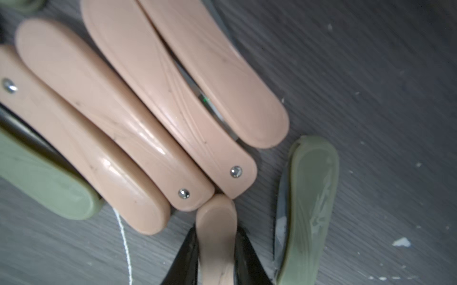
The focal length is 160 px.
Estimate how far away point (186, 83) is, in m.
0.07
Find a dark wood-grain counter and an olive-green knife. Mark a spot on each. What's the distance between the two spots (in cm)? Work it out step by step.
Dark wood-grain counter: at (383, 98), depth ≈ 7.6 cm
Olive-green knife: at (309, 210), depth ≈ 8.2 cm
Gap across the image ≈ 6.1 cm
Depth gap = 8.2 - 7.6 = 0.6 cm
Distance = √(gap across the image² + depth gap²) = √(6.1² + 0.6²) = 6.1 cm
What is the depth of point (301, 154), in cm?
7.6
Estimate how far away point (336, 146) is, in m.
0.08
